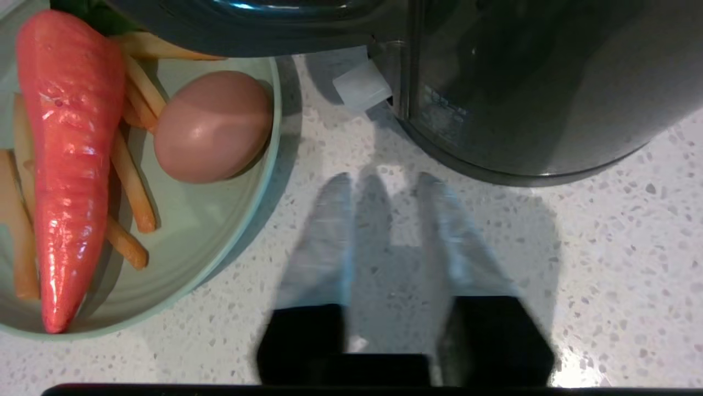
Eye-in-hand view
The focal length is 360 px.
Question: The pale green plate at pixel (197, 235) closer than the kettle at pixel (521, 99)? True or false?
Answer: false

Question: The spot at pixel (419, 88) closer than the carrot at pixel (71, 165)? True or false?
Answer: true

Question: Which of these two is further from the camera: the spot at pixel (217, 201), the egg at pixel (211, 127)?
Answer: Of the spot at pixel (217, 201) and the egg at pixel (211, 127), the one with the larger depth is the spot at pixel (217, 201).

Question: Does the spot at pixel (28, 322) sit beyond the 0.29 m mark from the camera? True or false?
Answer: false

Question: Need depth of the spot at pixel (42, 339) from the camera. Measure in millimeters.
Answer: From the viewpoint of this photo, the spot at pixel (42, 339) is 159 mm away.

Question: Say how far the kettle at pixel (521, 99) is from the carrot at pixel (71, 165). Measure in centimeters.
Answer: The distance of the kettle at pixel (521, 99) from the carrot at pixel (71, 165) is about 19.3 cm.

